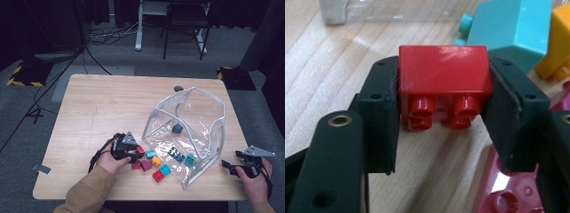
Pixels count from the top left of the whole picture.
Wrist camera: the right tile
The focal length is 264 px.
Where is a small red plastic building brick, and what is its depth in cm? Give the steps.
Position in the image: (444, 85)
Endpoints: (399, 87), (492, 87)
Span in pixels = 492 - 399 = 93 px
Real span ~ 3.1 cm
Depth = focal length * real span / span in pixels = 264 * 3.1 / 93 = 8.8 cm
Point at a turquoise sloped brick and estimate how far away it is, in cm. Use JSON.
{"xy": [514, 27], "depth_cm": 10.3}
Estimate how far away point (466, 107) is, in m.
0.09
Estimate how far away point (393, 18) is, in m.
0.14
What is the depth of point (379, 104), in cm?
7.3
